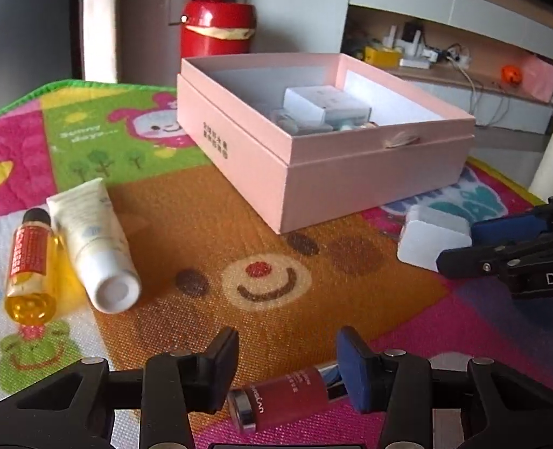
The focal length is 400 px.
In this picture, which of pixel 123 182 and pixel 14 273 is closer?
pixel 14 273

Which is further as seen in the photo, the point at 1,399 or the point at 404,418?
the point at 1,399

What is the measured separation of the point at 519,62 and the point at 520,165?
3.165 feet

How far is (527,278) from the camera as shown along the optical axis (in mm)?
169

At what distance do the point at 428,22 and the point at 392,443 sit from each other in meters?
2.46

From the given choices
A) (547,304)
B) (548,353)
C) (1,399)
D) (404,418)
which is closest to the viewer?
(404,418)

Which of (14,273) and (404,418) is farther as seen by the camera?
(14,273)

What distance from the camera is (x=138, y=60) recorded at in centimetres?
132.9

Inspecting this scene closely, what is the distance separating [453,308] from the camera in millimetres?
224

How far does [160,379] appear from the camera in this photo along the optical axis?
85mm

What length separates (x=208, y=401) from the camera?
0.09 meters

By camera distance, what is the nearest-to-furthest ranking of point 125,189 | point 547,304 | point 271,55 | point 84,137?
point 547,304
point 125,189
point 84,137
point 271,55

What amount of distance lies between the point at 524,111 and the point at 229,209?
2610mm

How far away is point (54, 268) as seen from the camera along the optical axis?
193mm

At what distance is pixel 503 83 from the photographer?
2230 millimetres

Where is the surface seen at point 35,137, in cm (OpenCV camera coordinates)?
(-24.3, -9.0, 34.7)

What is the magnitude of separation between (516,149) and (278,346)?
7.804 feet

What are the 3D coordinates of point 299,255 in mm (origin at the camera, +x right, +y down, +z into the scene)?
(14, 19, 250)

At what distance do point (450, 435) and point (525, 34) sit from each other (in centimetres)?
253.7

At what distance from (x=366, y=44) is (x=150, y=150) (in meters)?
1.94

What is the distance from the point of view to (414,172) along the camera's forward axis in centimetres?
30.2

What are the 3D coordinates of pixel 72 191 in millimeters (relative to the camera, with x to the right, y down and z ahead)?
(-147, -24, 264)

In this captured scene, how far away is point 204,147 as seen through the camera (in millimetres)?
336
